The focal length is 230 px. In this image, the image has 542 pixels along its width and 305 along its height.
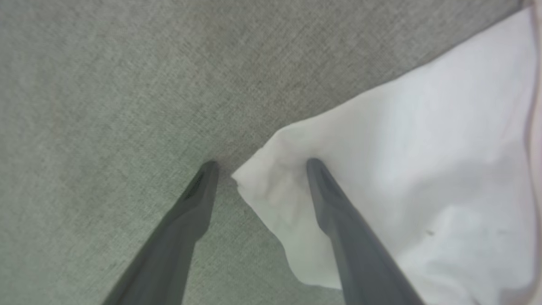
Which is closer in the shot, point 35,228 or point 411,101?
point 411,101

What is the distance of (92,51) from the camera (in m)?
0.080

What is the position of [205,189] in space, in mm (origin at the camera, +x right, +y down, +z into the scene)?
(-24, 13, 83)

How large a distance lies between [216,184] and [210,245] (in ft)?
0.109

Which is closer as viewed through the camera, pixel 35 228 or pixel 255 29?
pixel 255 29

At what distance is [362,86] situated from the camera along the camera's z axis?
0.078 meters

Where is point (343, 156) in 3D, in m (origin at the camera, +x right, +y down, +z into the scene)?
(0.028, 0.002, 0.089)

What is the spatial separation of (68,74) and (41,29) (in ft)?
0.062

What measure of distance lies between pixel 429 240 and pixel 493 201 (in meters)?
0.029

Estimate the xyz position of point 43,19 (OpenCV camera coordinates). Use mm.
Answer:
(-84, -49, 78)

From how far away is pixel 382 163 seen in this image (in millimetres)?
87

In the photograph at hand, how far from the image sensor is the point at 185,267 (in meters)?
0.072

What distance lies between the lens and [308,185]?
0.094 meters

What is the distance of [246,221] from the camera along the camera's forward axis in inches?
3.83

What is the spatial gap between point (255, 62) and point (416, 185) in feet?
0.252

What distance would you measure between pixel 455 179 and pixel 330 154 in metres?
0.049

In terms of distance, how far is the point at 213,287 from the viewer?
111 mm

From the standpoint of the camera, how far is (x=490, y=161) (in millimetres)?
82

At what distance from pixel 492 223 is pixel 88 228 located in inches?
6.93

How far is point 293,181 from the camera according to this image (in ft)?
0.307

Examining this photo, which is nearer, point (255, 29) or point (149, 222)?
point (255, 29)
